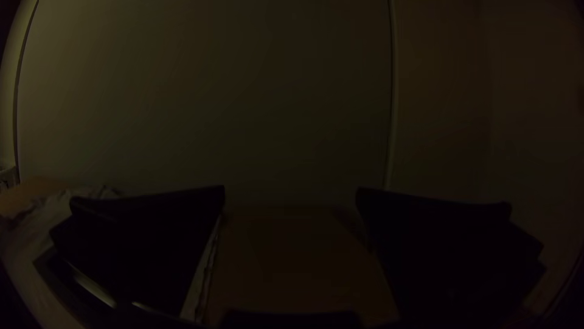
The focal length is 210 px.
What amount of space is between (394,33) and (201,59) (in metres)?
0.681

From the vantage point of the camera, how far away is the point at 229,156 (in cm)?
57.1

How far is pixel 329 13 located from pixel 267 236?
2.200ft

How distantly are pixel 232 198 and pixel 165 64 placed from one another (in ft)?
1.454

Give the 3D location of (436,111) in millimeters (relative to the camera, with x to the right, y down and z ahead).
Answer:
(563, -108, 662)

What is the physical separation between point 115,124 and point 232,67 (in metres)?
0.415

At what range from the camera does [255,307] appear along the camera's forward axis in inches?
8.26

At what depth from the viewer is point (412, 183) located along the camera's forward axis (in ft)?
2.272

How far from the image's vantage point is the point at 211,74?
0.537 m

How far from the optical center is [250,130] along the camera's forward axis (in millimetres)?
577

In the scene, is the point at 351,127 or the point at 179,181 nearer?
the point at 179,181

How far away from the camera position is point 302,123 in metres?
0.611

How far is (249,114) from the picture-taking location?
57.3cm

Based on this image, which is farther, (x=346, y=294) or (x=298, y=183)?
(x=298, y=183)

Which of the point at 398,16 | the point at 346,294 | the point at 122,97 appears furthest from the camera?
the point at 398,16

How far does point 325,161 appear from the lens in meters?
0.641

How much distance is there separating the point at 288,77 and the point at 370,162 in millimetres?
396

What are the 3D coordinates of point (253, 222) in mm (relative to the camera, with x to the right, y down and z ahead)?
(-89, 197, 465)

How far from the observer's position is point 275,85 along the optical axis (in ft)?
1.907

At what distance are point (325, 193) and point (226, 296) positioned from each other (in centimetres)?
47.7

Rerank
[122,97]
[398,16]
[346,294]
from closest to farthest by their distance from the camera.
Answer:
[346,294] < [122,97] < [398,16]

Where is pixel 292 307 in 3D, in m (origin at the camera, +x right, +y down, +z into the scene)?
(0.003, 0.229, 0.215)
